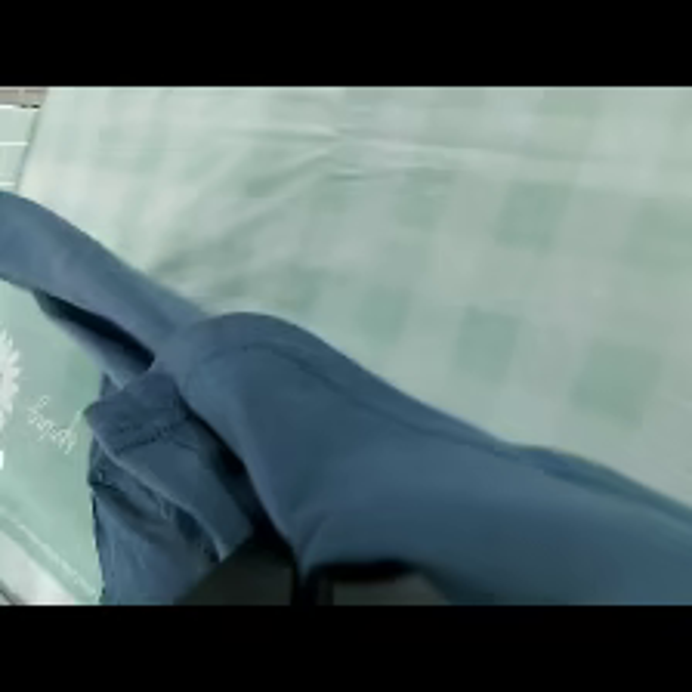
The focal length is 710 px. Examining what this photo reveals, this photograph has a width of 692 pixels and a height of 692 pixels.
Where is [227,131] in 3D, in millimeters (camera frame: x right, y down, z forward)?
(-62, -214, 597)

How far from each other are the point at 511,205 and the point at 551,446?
143 mm

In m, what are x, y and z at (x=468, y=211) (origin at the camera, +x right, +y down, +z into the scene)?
(0.102, -0.106, 0.432)

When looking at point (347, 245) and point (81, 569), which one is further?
point (81, 569)

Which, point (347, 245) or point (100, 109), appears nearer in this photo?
point (347, 245)

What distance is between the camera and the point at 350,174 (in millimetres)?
498

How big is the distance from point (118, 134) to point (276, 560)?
65.0 centimetres

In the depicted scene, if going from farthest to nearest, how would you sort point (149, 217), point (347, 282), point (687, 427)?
point (149, 217) > point (347, 282) > point (687, 427)

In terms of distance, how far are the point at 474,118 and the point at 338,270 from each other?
12.9 cm

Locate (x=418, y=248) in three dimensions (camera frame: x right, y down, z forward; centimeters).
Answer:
(7.5, -8.7, 45.2)

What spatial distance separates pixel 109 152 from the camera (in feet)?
2.341

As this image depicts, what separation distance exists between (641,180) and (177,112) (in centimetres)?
42.6

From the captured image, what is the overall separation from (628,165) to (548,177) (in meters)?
0.042

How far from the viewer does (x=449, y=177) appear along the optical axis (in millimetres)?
444

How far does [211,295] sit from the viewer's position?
0.585 meters

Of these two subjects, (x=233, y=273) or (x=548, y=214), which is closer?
(x=548, y=214)

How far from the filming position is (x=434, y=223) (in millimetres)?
446

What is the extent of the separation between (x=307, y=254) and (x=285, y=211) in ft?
0.146

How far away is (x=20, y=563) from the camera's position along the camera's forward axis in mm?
741

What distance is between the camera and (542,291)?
393mm

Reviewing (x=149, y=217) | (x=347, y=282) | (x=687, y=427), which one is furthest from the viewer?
(x=149, y=217)

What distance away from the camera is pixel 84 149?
746 mm

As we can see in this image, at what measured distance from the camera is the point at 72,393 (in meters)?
0.710
